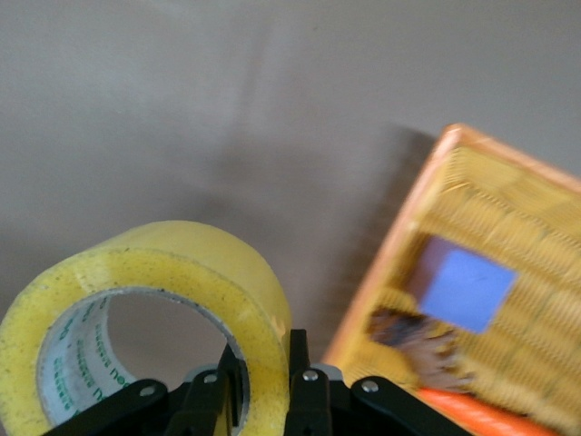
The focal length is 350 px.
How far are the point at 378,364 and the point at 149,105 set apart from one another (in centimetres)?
37.1

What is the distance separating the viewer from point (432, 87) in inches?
13.37

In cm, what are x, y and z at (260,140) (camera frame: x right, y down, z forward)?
(-3.4, -8.3, 36.8)

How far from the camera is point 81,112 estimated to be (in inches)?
15.42

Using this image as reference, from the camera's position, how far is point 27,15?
0.386 meters

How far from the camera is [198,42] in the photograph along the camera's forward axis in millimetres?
364

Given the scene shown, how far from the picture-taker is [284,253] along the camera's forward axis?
0.377 m

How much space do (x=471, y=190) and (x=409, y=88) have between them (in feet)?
0.379

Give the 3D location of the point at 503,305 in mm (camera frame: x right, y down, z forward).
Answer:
(214, 87, 354)

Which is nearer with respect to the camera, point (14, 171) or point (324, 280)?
point (324, 280)

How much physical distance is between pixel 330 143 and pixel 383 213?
0.292ft

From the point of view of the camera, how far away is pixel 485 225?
0.341m

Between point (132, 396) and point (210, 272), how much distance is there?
43 mm

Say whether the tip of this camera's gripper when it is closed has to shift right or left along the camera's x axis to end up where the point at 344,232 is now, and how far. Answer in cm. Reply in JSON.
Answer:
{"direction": "right", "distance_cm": 6.5}

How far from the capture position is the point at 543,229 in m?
0.337

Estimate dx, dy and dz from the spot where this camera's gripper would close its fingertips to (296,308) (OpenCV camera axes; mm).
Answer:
(15, 36, 217)

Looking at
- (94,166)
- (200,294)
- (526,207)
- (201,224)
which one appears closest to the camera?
(200,294)

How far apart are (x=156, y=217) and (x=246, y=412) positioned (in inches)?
12.21

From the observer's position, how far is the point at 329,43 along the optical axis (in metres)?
0.347

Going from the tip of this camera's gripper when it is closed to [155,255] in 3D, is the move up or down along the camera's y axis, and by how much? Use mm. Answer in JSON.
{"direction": "up", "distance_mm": 48}

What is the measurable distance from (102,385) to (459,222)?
32.0 centimetres

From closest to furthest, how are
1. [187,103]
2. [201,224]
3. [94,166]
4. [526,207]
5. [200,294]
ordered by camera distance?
[200,294] → [201,224] → [526,207] → [187,103] → [94,166]

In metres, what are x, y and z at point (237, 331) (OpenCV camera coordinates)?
(-0.019, 0.038, 0.120)

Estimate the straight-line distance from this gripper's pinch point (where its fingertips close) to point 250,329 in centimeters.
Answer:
5.0

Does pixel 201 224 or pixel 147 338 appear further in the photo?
pixel 147 338

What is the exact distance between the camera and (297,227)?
371 mm
